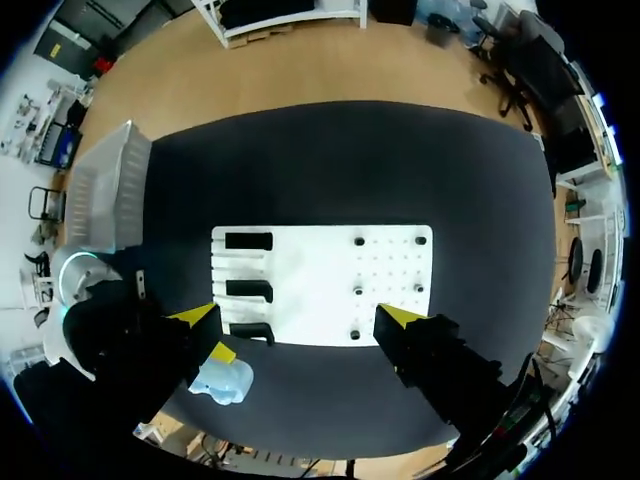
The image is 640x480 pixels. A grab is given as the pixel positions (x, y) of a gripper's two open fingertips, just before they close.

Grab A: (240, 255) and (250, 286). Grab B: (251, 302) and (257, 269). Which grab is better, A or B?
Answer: B

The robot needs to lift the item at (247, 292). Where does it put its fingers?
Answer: [[254, 270], [254, 301]]

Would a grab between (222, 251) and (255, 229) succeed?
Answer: No

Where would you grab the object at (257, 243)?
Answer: [[252, 225], [252, 256]]

